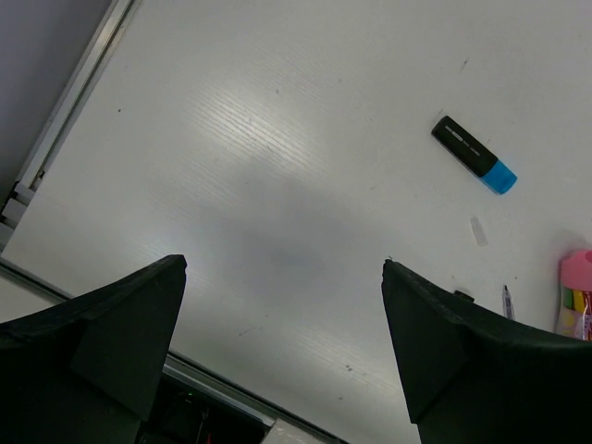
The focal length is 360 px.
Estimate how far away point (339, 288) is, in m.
0.408
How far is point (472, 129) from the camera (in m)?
0.388
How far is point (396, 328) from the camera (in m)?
0.125
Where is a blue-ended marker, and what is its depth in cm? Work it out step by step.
Position in the image: (449, 133)
Edge pixels: (438, 122), (510, 188)
Span in pixels = √((510 - 438)² + (188 - 122)²) = 98 px
Actual span ≈ 10.7 cm
Depth = focal length × actual span / span in pixels = 360 × 10.7 / 98 = 39.3 cm
